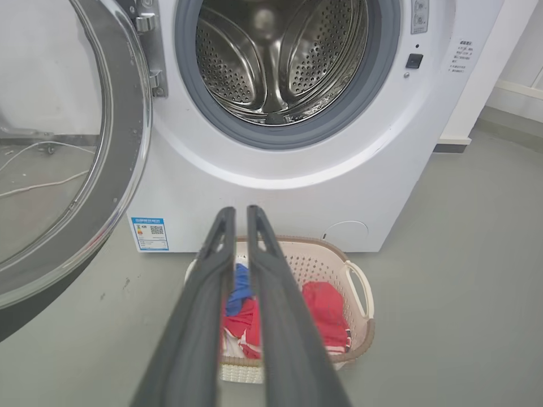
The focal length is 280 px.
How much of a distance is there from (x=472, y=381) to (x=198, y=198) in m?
0.639

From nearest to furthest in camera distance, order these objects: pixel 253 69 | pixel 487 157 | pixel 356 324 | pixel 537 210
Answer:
1. pixel 356 324
2. pixel 253 69
3. pixel 537 210
4. pixel 487 157

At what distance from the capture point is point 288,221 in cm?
63.0

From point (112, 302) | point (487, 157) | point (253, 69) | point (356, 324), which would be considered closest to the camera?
point (356, 324)

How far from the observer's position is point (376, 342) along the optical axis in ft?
1.915

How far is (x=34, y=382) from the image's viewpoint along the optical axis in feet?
1.490

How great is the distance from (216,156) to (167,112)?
0.385 ft

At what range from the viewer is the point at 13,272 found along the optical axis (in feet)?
0.786

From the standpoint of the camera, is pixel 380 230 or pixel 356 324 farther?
pixel 380 230

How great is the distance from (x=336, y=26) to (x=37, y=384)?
3.396 feet

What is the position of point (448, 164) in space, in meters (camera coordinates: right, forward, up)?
(0.737, 1.194, 0.163)

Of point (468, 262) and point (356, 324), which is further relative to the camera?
point (468, 262)

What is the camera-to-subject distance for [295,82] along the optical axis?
0.824 m

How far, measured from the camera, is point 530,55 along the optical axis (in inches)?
55.26

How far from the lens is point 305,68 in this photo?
800mm

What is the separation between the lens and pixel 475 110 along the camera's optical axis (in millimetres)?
1210

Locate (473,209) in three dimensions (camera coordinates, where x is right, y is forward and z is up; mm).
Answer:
(679, 965, -20)

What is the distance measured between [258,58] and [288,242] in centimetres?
52.5

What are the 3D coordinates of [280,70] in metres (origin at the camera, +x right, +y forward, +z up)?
(0.024, 0.793, 0.384)

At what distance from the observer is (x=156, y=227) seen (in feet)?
1.990

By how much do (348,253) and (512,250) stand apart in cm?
50.0

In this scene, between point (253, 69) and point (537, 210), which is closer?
point (253, 69)

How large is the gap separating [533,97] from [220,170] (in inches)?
73.96
